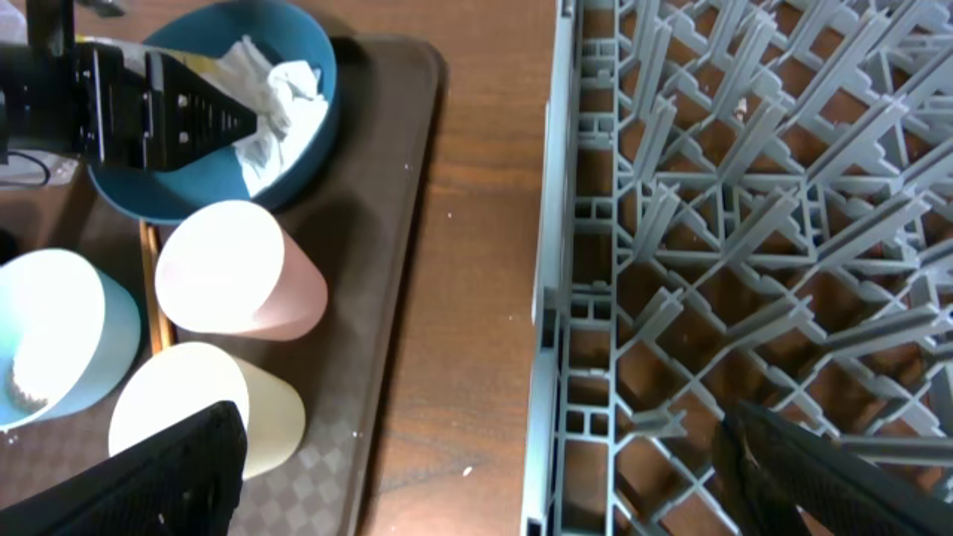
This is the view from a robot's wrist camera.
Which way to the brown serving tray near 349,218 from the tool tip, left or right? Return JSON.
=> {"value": "left"}
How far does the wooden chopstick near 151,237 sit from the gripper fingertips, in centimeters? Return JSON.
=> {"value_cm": 38.4}
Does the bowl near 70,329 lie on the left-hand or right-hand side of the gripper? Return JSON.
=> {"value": "left"}
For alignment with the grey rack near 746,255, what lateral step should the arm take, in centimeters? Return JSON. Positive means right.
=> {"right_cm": 15.9}
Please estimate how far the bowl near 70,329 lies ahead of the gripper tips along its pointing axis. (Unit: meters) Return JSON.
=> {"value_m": 0.228}
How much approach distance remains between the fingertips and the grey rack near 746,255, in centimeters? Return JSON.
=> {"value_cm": 18.6}
